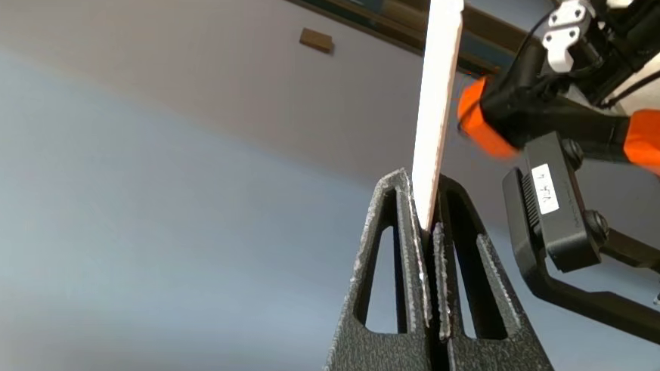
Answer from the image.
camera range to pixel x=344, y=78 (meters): 1.224
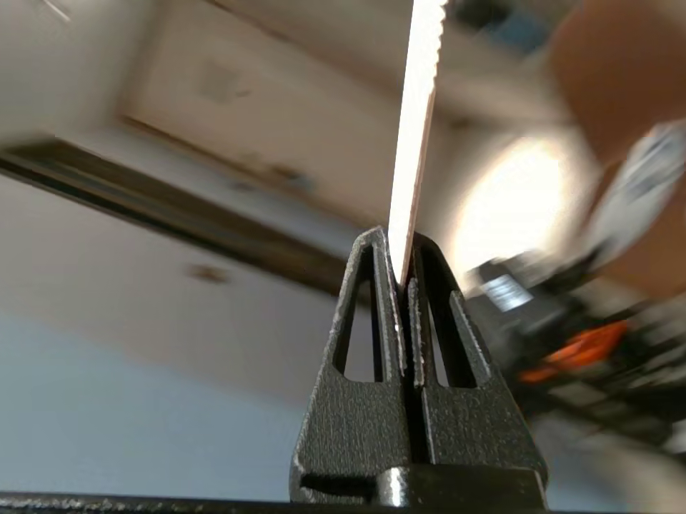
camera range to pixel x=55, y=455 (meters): 0.836
